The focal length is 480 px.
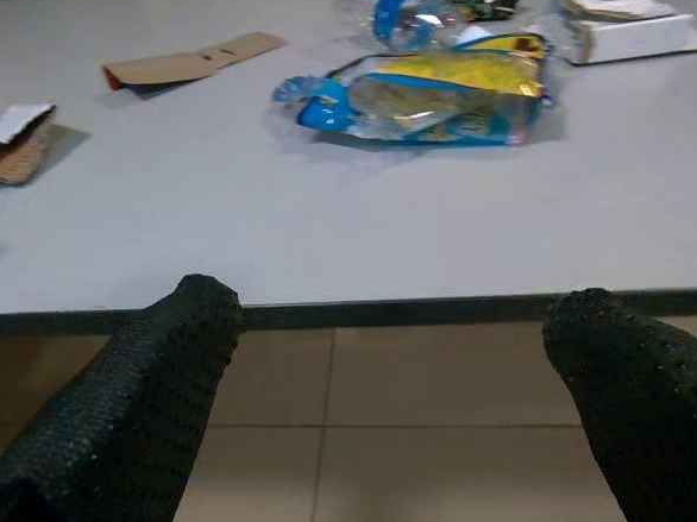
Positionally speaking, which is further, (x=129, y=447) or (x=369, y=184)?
(x=369, y=184)

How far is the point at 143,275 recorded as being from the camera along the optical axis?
0.21 metres

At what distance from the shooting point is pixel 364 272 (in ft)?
0.65

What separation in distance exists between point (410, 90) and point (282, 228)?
0.10 metres

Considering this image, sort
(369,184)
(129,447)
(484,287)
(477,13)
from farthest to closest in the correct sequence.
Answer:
(477,13) > (369,184) > (484,287) > (129,447)

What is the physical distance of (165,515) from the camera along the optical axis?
7.0 centimetres

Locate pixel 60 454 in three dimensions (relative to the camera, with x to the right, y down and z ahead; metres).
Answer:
(-0.032, 0.022, 0.054)

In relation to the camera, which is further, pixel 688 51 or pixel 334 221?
pixel 688 51

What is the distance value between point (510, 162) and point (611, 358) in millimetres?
181

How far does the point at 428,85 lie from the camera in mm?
243

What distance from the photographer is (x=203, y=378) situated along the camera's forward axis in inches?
3.20

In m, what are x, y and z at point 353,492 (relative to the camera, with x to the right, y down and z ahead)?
(0.009, 0.381, 0.784)

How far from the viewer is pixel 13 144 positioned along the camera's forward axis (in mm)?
311

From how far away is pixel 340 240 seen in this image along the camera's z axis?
213 mm

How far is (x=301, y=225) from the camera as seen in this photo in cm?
22.5

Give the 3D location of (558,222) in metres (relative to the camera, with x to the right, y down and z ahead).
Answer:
(0.091, -0.016, 0.205)

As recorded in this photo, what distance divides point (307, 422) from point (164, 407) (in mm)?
846

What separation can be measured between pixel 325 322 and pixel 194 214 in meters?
0.10

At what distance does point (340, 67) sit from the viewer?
14.34 inches

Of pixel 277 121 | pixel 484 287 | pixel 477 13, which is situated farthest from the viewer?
pixel 477 13

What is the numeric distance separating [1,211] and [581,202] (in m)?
0.30

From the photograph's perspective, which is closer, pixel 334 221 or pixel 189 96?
pixel 334 221
